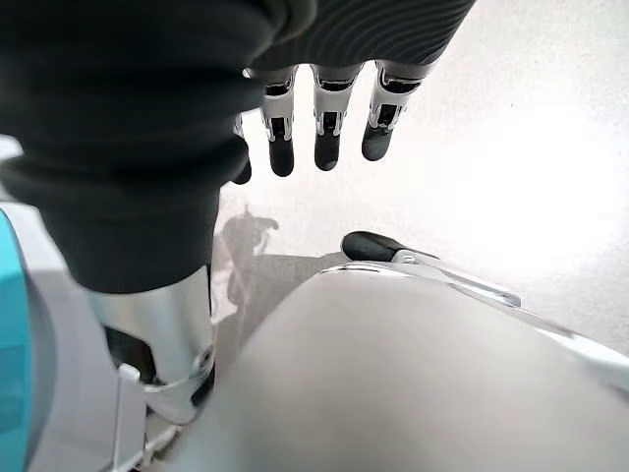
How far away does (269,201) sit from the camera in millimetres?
741

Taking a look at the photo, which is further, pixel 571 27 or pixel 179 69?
pixel 571 27

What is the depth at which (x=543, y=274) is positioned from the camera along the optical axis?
57.4cm

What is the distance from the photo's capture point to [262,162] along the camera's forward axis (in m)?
0.738

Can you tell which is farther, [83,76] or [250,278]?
[250,278]

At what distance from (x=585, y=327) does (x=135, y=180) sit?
763mm

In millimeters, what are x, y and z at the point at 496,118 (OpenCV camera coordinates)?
(358, -229, 577)

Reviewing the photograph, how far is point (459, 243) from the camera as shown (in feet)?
2.009

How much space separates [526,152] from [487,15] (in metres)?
0.267

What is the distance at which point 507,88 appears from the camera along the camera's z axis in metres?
0.567

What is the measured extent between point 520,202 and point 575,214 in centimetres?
9.3

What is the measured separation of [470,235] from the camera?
606 millimetres

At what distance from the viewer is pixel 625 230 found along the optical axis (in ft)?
1.750

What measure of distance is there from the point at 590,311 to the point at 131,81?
76.2 centimetres

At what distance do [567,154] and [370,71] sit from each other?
409mm

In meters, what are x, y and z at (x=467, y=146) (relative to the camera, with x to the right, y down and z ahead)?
(0.313, -0.182, 0.597)

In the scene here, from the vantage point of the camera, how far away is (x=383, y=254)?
0.601 m

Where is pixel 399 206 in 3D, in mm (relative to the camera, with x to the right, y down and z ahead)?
(192, -68, 642)

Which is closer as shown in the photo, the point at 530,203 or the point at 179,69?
the point at 179,69

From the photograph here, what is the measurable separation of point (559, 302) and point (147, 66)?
0.736m

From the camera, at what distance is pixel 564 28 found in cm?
52.8
